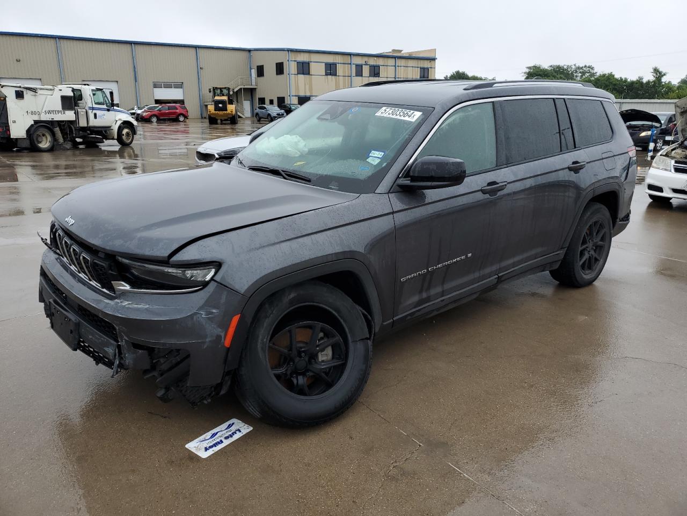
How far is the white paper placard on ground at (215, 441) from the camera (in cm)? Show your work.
Edges: (193, 452), (243, 422)
True size ~ 31.7 cm
Size in the image = sqrt((243 - 193)**2 + (452 - 422)**2) = 58 px
Focal length ~ 550 px
Depth = focal length * true size / size in the image = 550 * 31.7 / 58 = 300.6 cm
